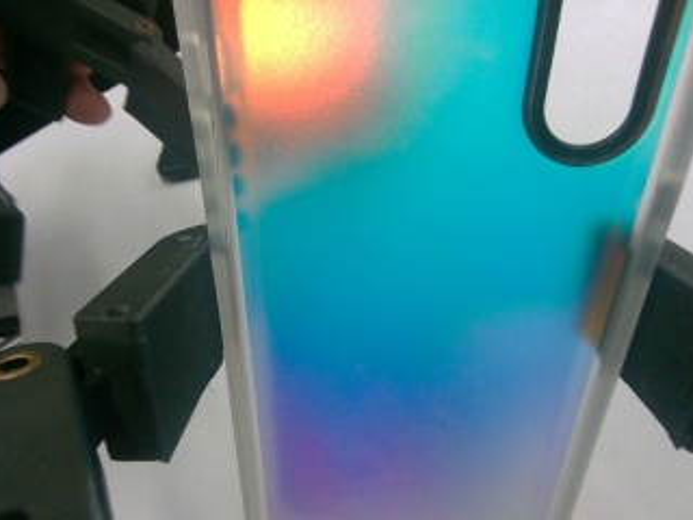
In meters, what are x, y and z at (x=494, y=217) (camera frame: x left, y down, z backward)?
(-0.021, -0.006, -0.066)

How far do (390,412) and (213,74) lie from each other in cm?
6.0

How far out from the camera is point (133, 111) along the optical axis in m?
0.150

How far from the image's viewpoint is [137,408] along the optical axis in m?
0.074

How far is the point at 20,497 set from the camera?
0.163 feet

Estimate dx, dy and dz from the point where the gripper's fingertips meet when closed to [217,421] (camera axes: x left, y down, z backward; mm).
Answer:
(71, 63, -98)

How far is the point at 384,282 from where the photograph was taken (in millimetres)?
71

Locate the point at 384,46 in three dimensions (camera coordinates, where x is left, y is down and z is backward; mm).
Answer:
(-5, -28, -61)

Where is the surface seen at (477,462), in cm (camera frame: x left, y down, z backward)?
(-2.4, 3.7, -8.5)

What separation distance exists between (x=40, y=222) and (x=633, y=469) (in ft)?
1.233

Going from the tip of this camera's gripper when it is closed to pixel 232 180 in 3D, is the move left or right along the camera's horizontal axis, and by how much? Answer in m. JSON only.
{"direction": "left", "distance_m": 0.031}

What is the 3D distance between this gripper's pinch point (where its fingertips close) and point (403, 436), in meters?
0.036

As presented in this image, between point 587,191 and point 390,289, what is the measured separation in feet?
0.103

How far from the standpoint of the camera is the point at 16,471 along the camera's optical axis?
0.053 m

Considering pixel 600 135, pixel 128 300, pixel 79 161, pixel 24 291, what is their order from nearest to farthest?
1. pixel 128 300
2. pixel 600 135
3. pixel 24 291
4. pixel 79 161

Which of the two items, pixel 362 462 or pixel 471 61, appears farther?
pixel 362 462

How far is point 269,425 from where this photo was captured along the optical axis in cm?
8.6

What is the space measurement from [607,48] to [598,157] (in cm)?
27.1

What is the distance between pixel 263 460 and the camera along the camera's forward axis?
9.0 cm

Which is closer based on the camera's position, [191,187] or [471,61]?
[471,61]

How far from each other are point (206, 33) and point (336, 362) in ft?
0.171

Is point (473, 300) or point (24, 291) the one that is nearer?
point (473, 300)

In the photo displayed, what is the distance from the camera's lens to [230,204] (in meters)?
0.071

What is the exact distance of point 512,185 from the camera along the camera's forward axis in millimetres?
65

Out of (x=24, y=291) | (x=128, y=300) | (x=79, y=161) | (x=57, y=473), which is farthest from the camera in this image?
(x=79, y=161)

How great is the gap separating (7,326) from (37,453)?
1320 mm

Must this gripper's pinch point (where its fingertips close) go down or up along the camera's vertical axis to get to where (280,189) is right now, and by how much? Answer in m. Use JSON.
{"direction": "up", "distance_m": 0.019}
